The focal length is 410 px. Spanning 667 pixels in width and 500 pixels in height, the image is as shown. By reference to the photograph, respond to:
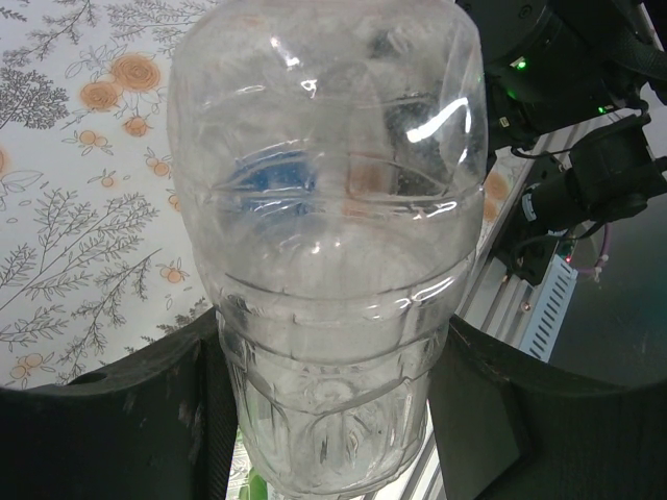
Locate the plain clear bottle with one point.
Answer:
(328,208)

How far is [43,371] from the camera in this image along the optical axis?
0.886 ft

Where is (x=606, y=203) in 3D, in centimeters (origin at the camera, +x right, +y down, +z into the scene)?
(27.7, -4.7, 40.4)

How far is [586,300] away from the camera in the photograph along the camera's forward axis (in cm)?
49.7

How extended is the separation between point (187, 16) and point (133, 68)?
8.9cm

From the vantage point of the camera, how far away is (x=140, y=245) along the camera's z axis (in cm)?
32.0

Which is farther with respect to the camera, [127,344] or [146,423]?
[127,344]

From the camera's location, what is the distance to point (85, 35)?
14.15 inches

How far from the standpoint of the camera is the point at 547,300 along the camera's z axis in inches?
18.52

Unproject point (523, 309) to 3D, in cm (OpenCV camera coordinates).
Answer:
(21.6, 6.6, 45.2)

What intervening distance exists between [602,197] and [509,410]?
1.372ft

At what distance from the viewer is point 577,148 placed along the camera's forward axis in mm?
418

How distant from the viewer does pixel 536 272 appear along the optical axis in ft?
1.53

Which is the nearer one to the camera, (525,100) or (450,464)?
(450,464)

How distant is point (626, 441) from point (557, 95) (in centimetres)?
24.6

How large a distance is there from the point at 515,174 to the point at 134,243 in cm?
45.4

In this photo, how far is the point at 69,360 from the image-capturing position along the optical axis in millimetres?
278

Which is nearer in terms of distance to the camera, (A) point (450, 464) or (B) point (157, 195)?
(A) point (450, 464)
